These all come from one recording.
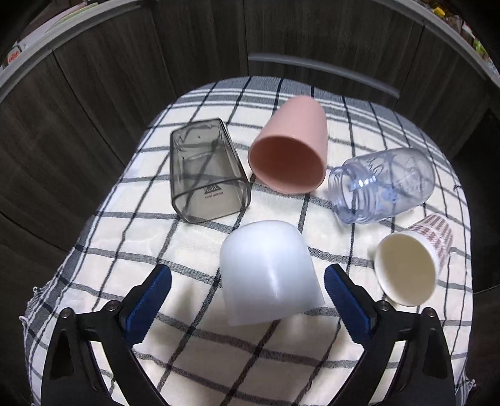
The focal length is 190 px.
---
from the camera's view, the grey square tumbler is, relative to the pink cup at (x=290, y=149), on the left.
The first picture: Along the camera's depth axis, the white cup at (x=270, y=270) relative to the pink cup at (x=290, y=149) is closer.
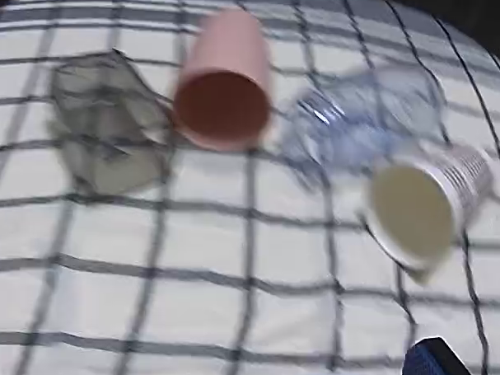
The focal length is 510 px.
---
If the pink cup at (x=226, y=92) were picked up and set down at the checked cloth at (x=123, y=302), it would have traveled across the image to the left.
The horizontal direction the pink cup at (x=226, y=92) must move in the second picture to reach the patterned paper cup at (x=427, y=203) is right.
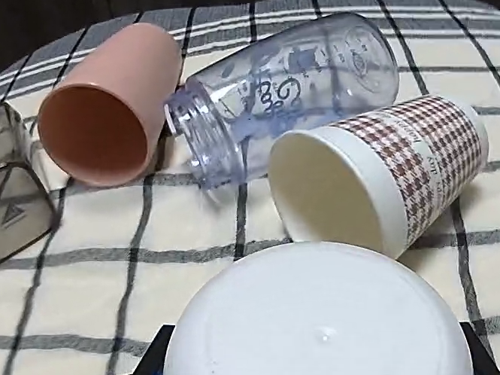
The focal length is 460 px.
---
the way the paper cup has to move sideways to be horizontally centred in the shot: left.
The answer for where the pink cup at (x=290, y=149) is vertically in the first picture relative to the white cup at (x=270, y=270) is up.
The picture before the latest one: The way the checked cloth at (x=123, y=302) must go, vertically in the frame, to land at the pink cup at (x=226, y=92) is up.
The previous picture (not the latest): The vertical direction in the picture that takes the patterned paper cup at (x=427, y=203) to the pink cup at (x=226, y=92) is up.
